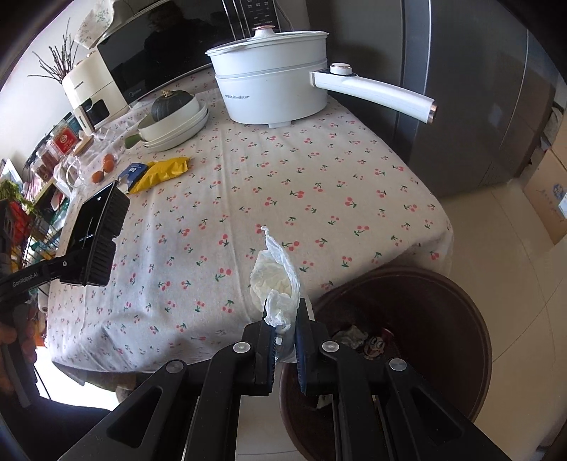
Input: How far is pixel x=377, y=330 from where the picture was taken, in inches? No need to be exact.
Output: About 17 in
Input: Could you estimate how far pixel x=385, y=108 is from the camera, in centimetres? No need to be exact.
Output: About 39 cm
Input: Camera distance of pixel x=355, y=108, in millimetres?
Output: About 513 mm
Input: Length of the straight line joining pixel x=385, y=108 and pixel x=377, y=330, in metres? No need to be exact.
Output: About 0.50 m
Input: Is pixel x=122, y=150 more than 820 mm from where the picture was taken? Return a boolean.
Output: False
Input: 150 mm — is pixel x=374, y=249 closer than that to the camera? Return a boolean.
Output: False
